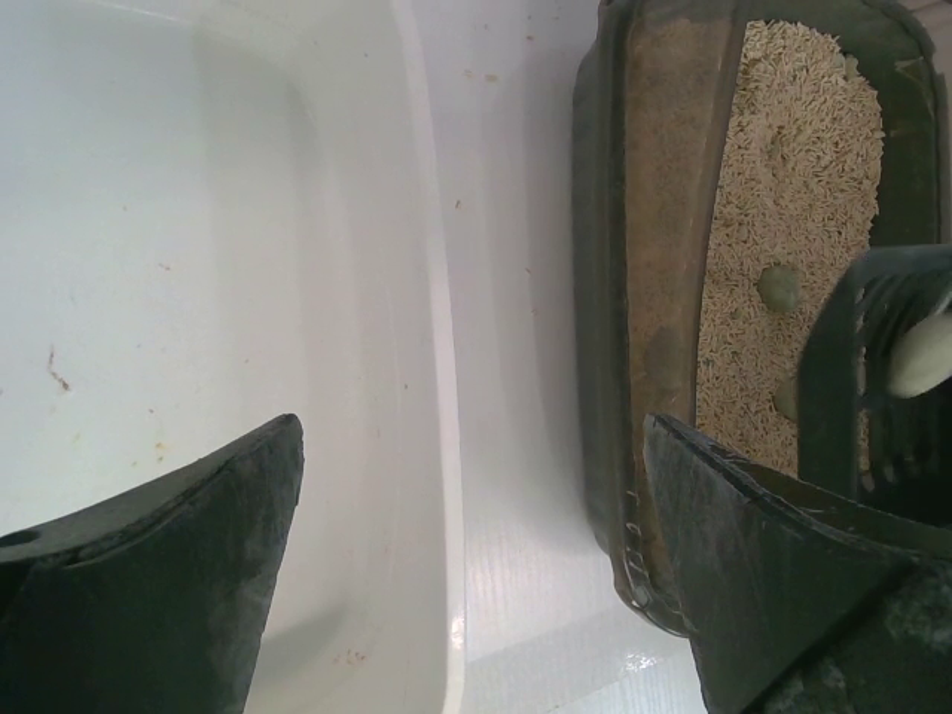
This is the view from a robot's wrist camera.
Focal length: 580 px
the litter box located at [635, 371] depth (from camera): 26.4 cm.
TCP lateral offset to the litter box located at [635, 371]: Right by 7.4 cm.
